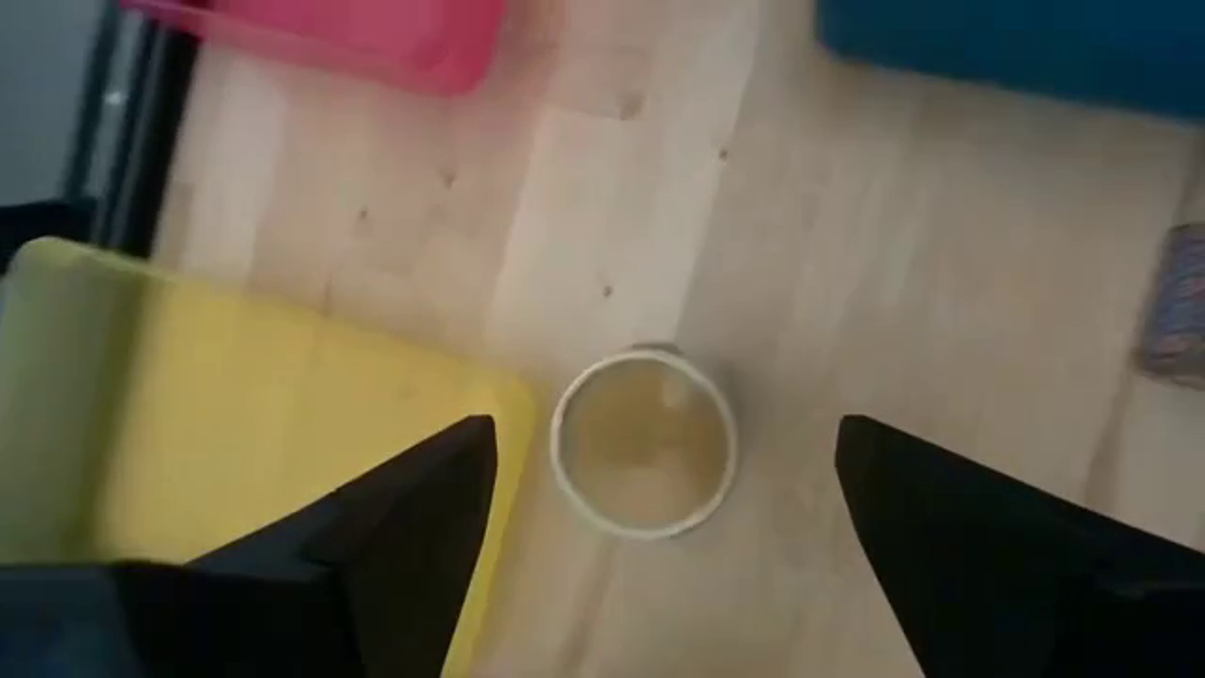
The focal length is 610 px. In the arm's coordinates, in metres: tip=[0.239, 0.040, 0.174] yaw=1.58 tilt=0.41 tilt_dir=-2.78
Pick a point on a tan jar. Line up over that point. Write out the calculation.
Tan jar: pixel (642, 447)
Going straight down, the gripper lands at: (679, 418)
Error right in the image ≈ -0.011 m
Error up in the image ≈ -0.009 m
Image right, in the arm's axes = (cos(yaw), sin(yaw)) = (cos(1.58), sin(1.58)) = (-0.009, 1.000)
Image up, in the arm's axes = (-sin(yaw), cos(yaw)) = (-1.000, -0.009)
Move = error right · image right + error up · image up = -0.011 · (-0.009, 1.000) + (-0.009) · (-1.000, -0.009) = (0.009, -0.011) m
Goal = tip + move = (0.239, 0.040) + (0.009, -0.011) = (0.248, 0.029) m
Length of the move = √(0.009² + (-0.011)²) = 0.014 m
Lined up already (within 0.02 m)? 0.014 < 0.02, so yes
